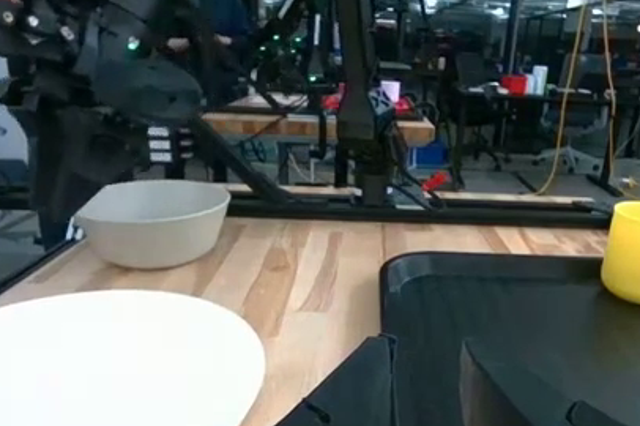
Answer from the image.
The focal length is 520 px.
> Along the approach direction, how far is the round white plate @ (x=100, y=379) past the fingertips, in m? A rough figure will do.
About 0.23 m
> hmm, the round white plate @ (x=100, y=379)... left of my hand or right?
Left
